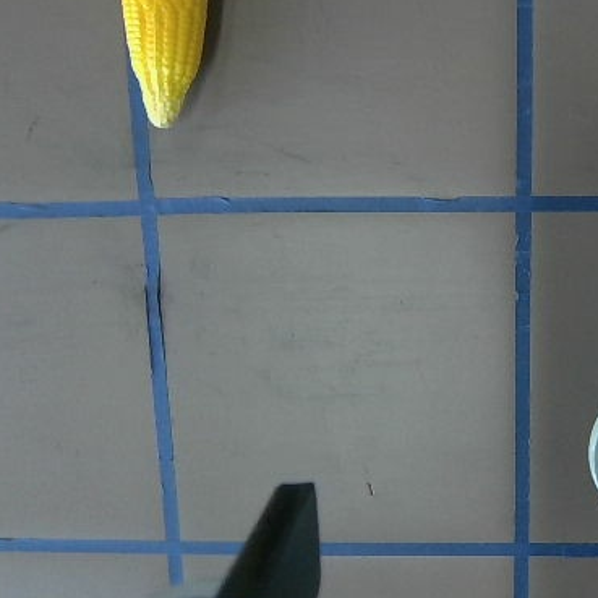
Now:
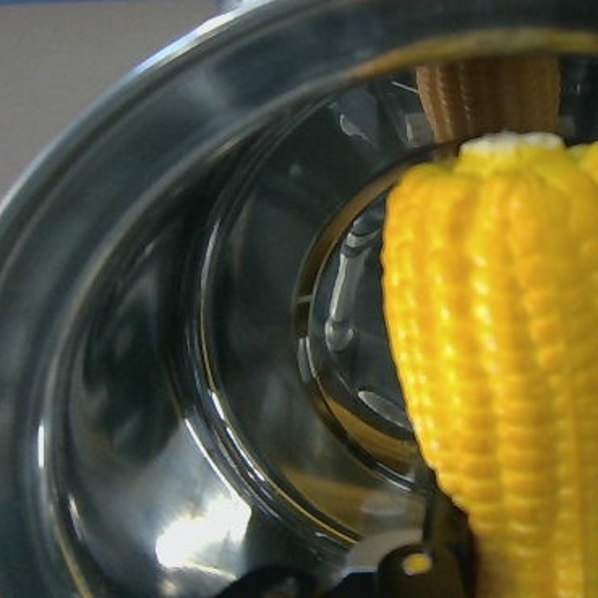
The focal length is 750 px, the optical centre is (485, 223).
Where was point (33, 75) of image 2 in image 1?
[571, 247]
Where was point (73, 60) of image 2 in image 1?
[594, 241]
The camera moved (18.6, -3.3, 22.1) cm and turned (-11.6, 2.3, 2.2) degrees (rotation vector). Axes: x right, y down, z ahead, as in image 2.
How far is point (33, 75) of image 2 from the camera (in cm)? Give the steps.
Same point in image 1: (571, 247)
Lens distortion: small
Corrected for the turn = (571, 247) rotated by (11.6, -2.3, -2.2) degrees = (539, 91)
Shift in x = 539 − 33 = 506 px
Pixels from centre = 539 − 485 = 54 px
Depth = (focal length × move right − pixels from centre × move ahead) / shift = (750 × 18.6 − 54 × 22.1) / 506 = (13950 − 1193.4) / 506 = 12756.6 / 506 = 25.2 cm
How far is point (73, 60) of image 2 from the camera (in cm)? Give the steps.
Same point in image 1: (594, 241)
Lens distortion: small
Corrected for the turn = (594, 241) rotated by (11.6, -2.3, -2.2) degrees = (563, 84)
Shift in x = 563 − 73 = 490 px
Pixels from centre = 563 − 485 = 78 px
Depth = (focal length × move right − pixels from centre × move ahead) / shift = (750 × 18.6 − 78 × 22.1) / 490 = (13950 − 1723.8) / 490 = 12226.2 / 490 = 25.0 cm
